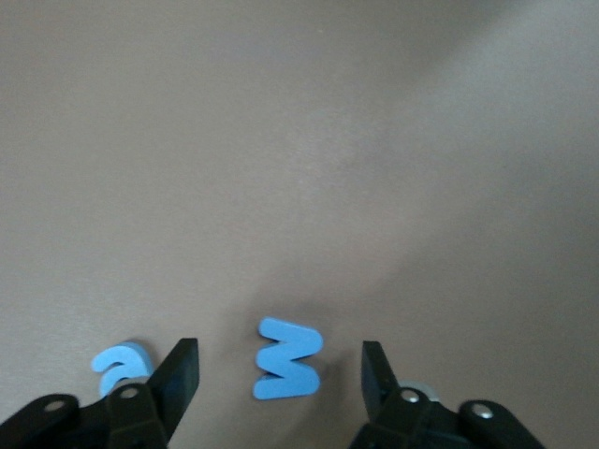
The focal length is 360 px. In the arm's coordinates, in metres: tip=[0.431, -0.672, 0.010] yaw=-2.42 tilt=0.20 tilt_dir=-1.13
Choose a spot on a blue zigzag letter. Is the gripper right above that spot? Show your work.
Blue zigzag letter: at (288, 359)
Where the gripper would land: (279, 358)
Gap right in the picture: about 0.005 m
Gap up in the picture: about 0.000 m
Picture right, in the arm's axes = (cos(yaw), sin(yaw)) = (cos(-2.42), sin(-2.42)) = (-0.751, -0.661)
Picture up, in the arm's axes = (-sin(yaw), cos(yaw)) = (0.661, -0.751)
Move = gap right * picture right + gap up * picture up = 0.005 * (-0.751, -0.661) + 0.000 * (0.661, -0.751) = (-0.004, -0.003) m
Goal = tip + move = (0.431, -0.672) + (-0.004, -0.003) = (0.427, -0.675) m
Distance to move = sqrt((-0.004)^2 + (-0.003)^2) = 0.005 m
Lined up (within 0.02 m)? 0.005 < 0.02, so yes
